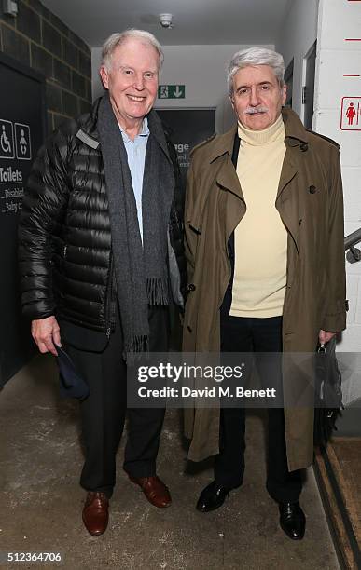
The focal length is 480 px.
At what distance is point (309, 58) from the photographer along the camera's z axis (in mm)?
2580

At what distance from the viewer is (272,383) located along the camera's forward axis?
1689 mm

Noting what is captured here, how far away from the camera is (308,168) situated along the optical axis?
150 centimetres

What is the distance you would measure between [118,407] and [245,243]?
2.47ft

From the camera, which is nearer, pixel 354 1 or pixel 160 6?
pixel 354 1

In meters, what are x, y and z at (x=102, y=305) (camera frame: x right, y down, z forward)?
(-0.25, 0.07, 1.52)

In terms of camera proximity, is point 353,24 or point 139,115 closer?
point 139,115

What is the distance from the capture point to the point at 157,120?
1.66 metres

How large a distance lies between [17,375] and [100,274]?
190 centimetres

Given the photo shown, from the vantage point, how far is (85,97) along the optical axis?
185 inches

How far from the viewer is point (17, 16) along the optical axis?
120 inches

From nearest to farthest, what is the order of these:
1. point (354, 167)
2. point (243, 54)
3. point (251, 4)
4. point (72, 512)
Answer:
point (243, 54)
point (72, 512)
point (354, 167)
point (251, 4)

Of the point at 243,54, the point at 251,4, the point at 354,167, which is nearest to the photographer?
the point at 243,54

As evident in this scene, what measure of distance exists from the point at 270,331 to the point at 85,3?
3137 millimetres

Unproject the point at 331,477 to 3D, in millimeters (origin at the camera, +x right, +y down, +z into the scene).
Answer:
(612, 781, 1930)

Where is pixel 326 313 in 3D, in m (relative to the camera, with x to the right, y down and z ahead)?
(0.50, 0.10, 1.64)

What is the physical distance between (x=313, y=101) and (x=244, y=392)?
4.78ft

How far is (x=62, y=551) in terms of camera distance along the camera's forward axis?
165 centimetres

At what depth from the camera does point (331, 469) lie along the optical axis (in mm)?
1957

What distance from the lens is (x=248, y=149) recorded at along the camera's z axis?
1.55m

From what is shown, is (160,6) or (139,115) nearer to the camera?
(139,115)

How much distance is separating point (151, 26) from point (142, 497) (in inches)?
152

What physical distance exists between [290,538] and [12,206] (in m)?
2.39
